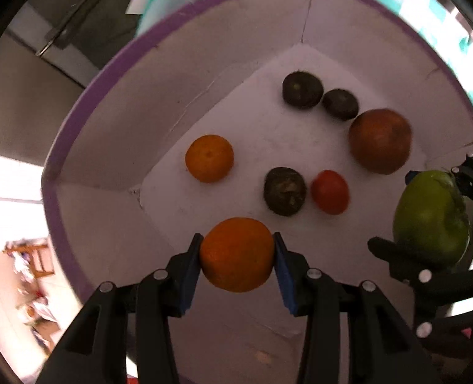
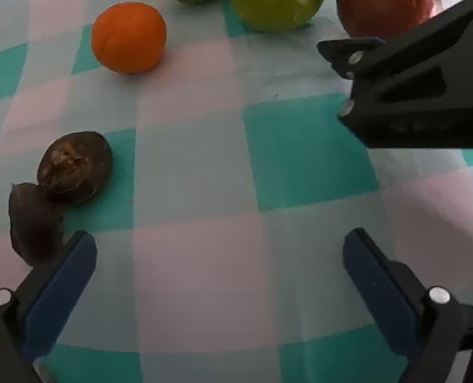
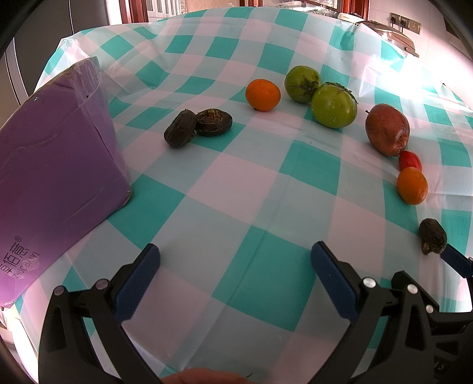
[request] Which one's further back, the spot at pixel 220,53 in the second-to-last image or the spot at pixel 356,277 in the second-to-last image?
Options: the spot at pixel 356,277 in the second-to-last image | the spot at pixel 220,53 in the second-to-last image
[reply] the spot at pixel 220,53 in the second-to-last image
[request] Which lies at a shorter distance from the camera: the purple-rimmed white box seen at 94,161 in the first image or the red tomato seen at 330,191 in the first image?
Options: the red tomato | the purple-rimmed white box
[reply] the purple-rimmed white box
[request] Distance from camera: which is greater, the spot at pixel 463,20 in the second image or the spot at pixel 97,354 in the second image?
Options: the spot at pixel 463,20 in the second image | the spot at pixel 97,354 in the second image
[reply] the spot at pixel 97,354 in the second image
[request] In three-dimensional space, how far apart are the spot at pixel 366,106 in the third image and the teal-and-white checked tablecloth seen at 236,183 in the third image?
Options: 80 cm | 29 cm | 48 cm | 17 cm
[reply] 29 cm
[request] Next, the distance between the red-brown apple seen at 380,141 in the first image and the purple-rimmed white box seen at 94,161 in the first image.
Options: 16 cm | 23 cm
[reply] 23 cm
